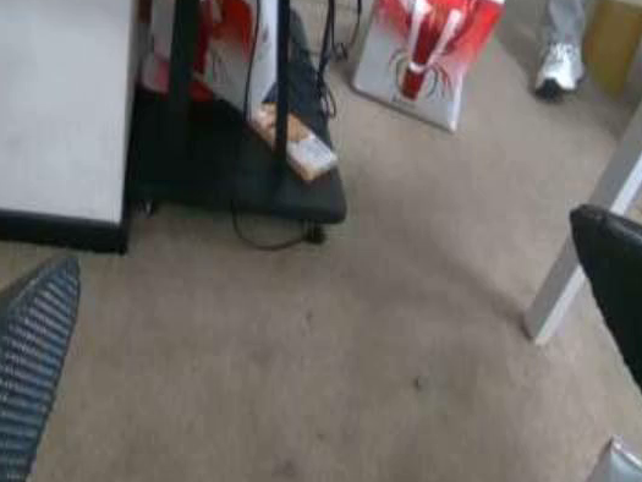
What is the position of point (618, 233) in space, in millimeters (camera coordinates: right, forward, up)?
(52, 109, 1)

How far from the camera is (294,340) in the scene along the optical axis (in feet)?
3.346

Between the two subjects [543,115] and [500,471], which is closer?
[500,471]

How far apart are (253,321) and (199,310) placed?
0.306ft

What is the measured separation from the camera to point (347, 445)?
36.55 inches

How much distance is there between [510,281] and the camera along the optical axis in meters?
1.295

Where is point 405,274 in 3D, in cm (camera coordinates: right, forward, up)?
(16.8, 120.7, -5.1)

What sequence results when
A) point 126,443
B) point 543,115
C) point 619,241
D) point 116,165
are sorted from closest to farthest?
point 619,241
point 126,443
point 116,165
point 543,115

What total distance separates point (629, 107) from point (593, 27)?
0.249 m

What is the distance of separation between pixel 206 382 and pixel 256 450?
4.49 inches

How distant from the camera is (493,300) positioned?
4.067 ft

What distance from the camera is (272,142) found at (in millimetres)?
1207

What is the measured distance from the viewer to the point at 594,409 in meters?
1.133

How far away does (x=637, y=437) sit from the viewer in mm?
1121

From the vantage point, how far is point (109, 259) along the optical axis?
100.5cm

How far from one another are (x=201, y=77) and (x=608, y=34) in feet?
5.103

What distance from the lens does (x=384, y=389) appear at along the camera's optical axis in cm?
101.7

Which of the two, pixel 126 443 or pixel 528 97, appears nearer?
pixel 126 443

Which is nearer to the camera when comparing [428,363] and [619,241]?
[619,241]

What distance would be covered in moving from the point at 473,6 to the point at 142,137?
0.845m

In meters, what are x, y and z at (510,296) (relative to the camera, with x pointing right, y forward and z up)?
(0.391, 1.267, -0.086)

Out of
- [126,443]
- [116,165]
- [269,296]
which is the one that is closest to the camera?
[126,443]

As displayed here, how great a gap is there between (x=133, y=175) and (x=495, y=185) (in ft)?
2.974
